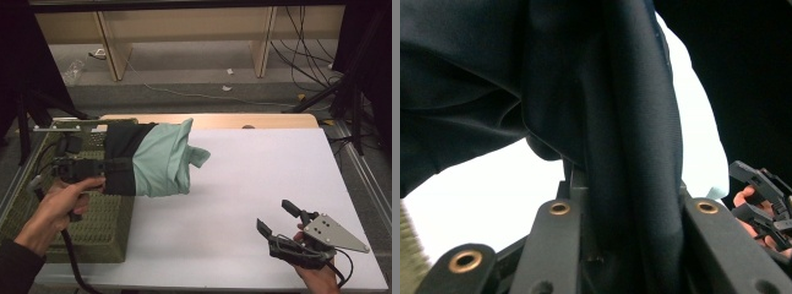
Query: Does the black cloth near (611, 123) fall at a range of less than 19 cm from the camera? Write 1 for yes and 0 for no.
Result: 1
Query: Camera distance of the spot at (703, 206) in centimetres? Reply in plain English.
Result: The spot at (703, 206) sits 7.8 cm from the camera.
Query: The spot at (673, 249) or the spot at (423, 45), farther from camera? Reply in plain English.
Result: Measured from the camera, the farther of the spot at (673, 249) and the spot at (423, 45) is the spot at (423, 45).
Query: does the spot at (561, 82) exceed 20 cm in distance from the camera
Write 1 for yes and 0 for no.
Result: 0
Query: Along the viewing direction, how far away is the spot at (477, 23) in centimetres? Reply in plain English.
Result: The range from the camera to the spot at (477, 23) is 9.1 cm.
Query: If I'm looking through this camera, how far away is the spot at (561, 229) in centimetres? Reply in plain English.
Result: The distance between the lens and the spot at (561, 229) is 6.6 cm.
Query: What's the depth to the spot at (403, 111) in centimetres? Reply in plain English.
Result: From where the picture was taken, the spot at (403, 111) is about 11.6 cm away.
